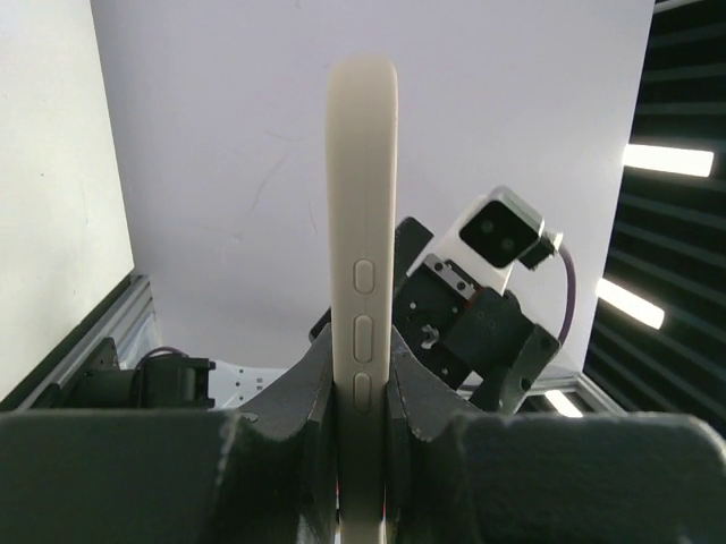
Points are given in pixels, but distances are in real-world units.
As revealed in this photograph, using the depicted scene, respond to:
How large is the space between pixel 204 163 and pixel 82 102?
0.683 ft

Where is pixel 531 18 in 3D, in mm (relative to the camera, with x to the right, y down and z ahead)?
(284, -446, 754)

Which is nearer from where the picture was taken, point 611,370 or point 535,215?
point 535,215

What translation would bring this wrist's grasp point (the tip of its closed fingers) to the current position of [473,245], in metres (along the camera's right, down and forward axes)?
(0.077, -0.041, 0.160)

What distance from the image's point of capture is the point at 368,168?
80mm

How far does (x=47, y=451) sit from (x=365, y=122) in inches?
2.54

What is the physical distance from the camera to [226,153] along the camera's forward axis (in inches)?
29.88

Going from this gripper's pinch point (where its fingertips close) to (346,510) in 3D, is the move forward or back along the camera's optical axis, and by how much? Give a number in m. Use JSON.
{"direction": "back", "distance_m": 0.039}

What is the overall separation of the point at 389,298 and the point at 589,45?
90.0cm

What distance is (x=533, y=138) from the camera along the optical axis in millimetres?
830

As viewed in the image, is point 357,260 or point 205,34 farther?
point 205,34

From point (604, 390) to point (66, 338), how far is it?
292.1 cm

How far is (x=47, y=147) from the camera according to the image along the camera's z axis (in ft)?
1.612

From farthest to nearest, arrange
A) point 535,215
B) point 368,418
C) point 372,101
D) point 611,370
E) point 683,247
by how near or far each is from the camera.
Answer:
1. point 611,370
2. point 683,247
3. point 535,215
4. point 368,418
5. point 372,101

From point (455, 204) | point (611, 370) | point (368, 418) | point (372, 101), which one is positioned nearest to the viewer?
point (372, 101)

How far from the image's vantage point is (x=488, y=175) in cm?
84.2

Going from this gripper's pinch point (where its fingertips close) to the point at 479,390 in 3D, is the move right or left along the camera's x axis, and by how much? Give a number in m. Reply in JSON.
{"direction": "right", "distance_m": 0.068}

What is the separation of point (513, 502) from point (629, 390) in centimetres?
295.9

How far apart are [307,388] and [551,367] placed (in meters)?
1.060

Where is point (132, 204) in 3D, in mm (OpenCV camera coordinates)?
(-403, -129, 764)

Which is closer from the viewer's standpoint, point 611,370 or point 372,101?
point 372,101

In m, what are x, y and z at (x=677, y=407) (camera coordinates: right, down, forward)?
(1.551, 0.637, 2.186)

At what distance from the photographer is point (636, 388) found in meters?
2.453

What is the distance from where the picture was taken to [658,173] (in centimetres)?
226.2

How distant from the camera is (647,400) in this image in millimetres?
2379

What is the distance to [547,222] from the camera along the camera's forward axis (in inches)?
35.30

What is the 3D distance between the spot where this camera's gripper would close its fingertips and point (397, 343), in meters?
0.031
